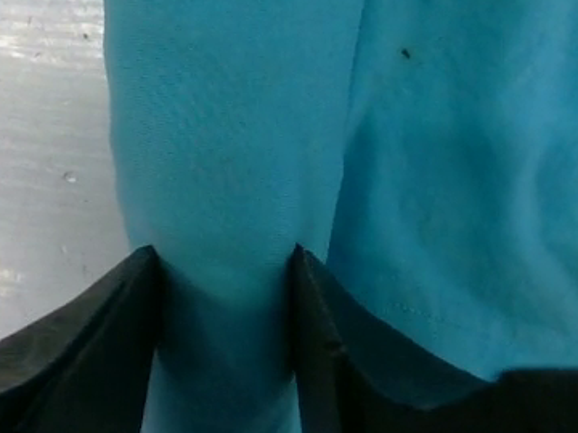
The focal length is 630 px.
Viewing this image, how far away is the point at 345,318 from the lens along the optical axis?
0.103 meters

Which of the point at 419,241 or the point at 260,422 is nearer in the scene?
the point at 260,422

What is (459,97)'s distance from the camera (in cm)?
16.4

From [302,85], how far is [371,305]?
6.9 centimetres

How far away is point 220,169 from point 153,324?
0.037 metres

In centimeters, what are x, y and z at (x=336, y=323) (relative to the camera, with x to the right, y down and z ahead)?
(0.7, 1.6, 10.0)

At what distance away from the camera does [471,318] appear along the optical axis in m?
0.173

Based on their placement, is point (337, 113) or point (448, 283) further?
point (448, 283)

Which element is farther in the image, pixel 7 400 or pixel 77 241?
pixel 77 241

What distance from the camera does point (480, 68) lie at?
0.163 metres

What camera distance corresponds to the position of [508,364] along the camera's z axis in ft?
0.581

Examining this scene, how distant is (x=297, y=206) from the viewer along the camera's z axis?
14.0 cm

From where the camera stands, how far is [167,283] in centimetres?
13.8

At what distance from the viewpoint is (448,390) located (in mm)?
73

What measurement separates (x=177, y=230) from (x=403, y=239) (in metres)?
0.068

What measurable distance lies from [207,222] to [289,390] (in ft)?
0.149

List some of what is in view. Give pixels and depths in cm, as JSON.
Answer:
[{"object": "tube", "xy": [233, 95], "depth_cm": 13.0}]

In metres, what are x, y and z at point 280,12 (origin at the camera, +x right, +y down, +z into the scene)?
(-0.002, -0.044, 0.133)
